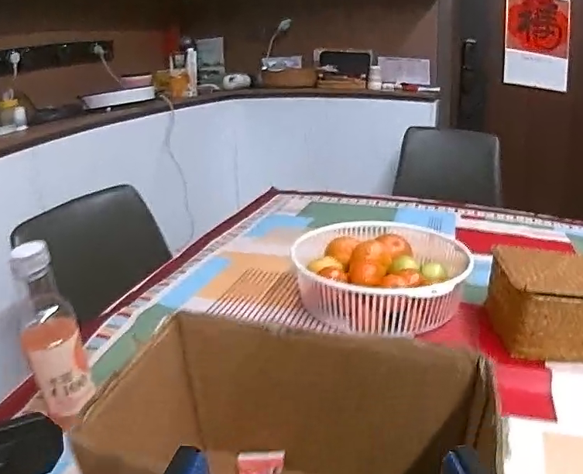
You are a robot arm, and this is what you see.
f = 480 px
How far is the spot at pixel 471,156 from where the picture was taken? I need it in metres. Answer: 1.67
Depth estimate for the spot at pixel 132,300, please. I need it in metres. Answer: 0.72
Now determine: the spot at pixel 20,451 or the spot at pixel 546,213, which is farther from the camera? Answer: spot at pixel 546,213
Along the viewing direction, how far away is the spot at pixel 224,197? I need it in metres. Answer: 2.14
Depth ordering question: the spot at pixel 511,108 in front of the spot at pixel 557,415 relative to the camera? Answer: No.
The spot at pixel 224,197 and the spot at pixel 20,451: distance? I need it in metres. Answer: 2.06
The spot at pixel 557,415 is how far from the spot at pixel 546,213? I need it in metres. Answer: 2.18
